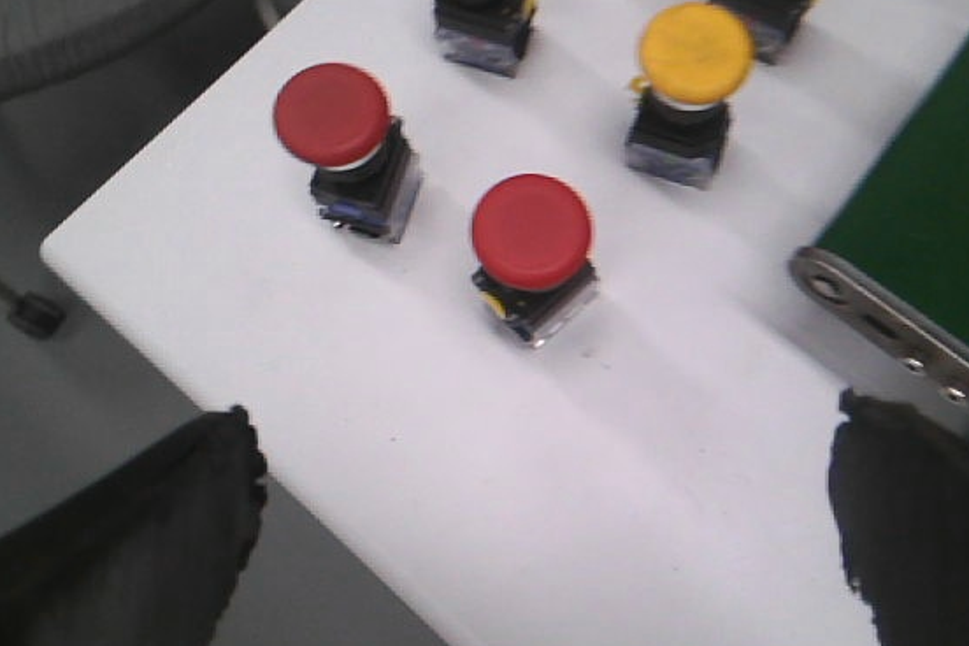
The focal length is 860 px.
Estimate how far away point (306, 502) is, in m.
0.310
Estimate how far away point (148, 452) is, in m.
0.091
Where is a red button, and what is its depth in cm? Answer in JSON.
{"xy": [531, 229], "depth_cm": 26.5}
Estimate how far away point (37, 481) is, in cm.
102.9
